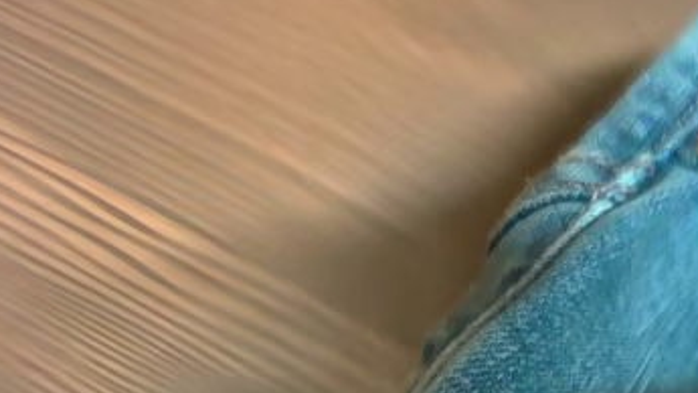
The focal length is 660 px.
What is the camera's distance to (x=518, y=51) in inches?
11.19

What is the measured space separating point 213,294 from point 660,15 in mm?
228

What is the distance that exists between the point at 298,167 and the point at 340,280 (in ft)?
0.167

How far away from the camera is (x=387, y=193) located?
273 mm

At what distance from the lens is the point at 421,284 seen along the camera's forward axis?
0.859 ft

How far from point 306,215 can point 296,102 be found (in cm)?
5.0

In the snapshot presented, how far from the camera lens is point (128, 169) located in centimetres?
28.6

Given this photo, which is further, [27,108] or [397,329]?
[27,108]

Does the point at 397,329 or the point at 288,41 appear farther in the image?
the point at 288,41

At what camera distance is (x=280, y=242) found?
0.892ft

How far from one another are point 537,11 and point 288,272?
0.158m

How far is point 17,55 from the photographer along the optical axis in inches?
11.96

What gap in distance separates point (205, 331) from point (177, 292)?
0.063 feet

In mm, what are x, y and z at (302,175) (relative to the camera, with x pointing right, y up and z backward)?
(-18, 9, -278)

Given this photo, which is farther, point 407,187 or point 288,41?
point 288,41

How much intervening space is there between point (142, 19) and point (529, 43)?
16.9cm

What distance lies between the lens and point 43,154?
291 mm

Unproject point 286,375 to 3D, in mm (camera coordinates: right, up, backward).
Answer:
(-24, -70, -258)

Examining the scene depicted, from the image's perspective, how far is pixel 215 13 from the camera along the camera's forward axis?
301mm

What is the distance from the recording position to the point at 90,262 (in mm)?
277

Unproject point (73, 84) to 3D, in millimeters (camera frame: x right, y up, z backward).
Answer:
(-115, 47, -298)
